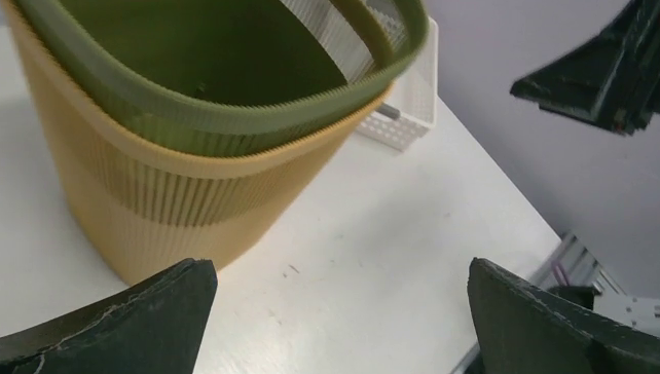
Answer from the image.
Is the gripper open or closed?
The gripper is open.
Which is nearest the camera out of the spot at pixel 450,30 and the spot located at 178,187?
The spot located at 178,187
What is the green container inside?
A tan or orange container
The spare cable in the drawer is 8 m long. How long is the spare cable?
8 m
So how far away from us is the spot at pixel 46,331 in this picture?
8.6 centimeters
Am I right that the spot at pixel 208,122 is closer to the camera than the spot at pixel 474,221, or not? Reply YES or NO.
YES
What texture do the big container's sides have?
Fine vertical ribs
